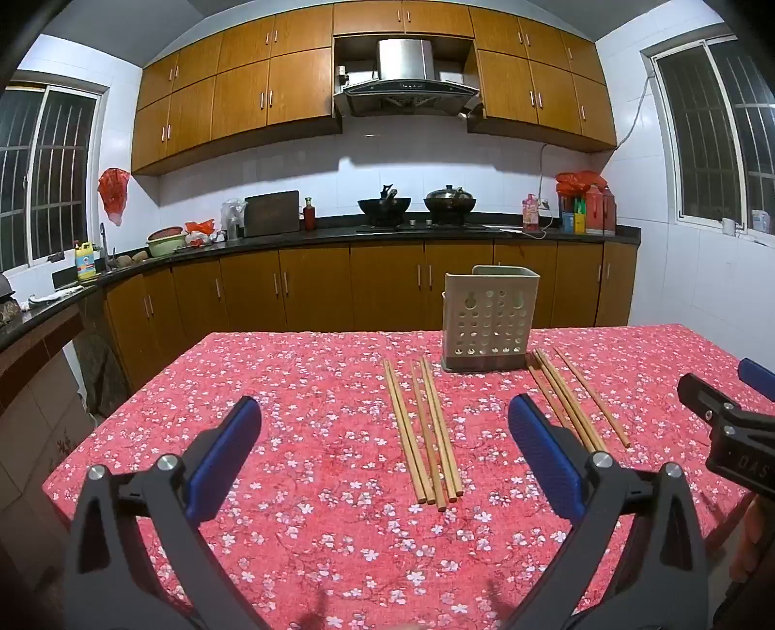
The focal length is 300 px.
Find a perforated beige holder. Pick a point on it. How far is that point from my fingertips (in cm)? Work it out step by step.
Where the fingertips would meet: pixel (385, 394), depth ~ 13.1 cm
Perforated beige holder: pixel (488, 305), depth ~ 38.5 cm
Ahead = object depth - fingertip depth = 38.5 - 13.1 = 25.4 cm
Right of the fingertips ~ 13.8 cm
Down from the fingertips ~ -5.0 cm
Total distance = sqrt(ahead**2 + right**2 + down**2) = sqrt(25.4**2 + 13.8**2 + (-5.0)**2) = 29.3 cm
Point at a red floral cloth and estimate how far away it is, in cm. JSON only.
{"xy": [321, 530], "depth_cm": 18.4}
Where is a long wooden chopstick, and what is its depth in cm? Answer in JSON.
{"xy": [429, 384], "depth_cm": 38.5}
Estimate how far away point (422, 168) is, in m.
1.85
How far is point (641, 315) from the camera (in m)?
1.48
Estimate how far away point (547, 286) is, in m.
1.54
